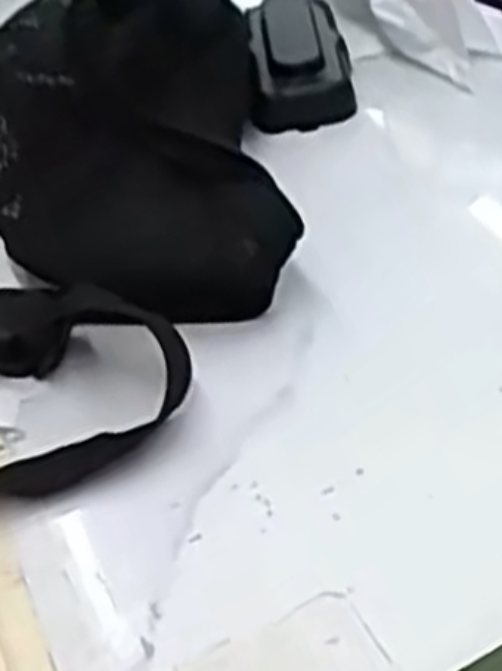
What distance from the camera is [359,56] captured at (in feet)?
1.979

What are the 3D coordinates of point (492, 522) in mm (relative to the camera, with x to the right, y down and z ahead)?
(74, 58, 349)

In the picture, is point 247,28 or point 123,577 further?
point 247,28

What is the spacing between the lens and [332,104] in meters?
0.564

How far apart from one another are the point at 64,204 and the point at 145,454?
0.423ft

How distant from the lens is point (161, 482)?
15.32 inches

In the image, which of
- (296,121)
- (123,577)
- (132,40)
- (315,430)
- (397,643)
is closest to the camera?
(397,643)

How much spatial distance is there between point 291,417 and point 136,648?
10.3 centimetres

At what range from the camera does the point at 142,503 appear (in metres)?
0.383

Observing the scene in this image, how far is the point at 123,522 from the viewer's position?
378 mm

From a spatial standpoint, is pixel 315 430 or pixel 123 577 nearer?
pixel 123 577

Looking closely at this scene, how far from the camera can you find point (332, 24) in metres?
0.618

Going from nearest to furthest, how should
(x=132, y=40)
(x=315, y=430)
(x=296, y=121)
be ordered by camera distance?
(x=315, y=430), (x=132, y=40), (x=296, y=121)

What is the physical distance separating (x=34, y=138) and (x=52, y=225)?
53 millimetres

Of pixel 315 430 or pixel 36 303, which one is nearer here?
pixel 315 430

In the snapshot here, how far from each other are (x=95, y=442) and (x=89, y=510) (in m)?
0.033

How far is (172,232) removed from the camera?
1.493 ft

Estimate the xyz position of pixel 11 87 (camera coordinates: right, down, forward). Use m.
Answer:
(-0.103, -0.106, 0.528)

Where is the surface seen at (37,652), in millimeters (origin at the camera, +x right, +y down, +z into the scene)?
(-63, 93, 341)

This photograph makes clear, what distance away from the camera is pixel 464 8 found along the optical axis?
578 millimetres

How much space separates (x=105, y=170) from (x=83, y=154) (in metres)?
0.015

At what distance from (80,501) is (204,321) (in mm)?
98

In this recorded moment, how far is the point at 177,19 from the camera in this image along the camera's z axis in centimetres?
49.1
